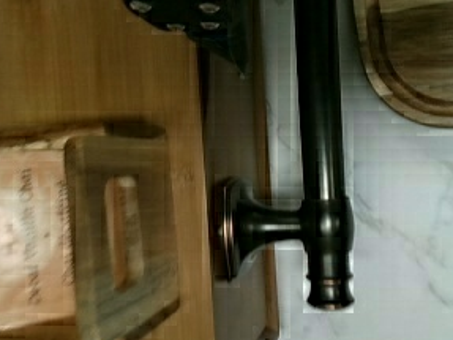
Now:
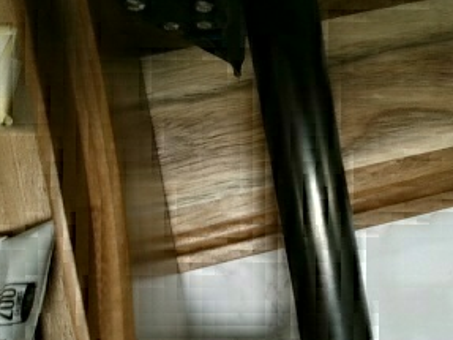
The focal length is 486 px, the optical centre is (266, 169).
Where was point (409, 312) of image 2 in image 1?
out of view
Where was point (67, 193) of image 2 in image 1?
on the gripper
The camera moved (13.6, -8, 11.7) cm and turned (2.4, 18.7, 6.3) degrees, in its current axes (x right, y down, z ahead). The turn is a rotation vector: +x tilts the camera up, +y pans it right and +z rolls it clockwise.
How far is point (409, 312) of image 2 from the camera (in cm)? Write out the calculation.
In image 1: out of view, so can't triangulate
Depth by eye ≈ 22.9 cm
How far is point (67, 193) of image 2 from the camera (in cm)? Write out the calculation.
In image 1: it moves with the camera, so can't triangulate
Depth by eye ≈ 11.7 cm
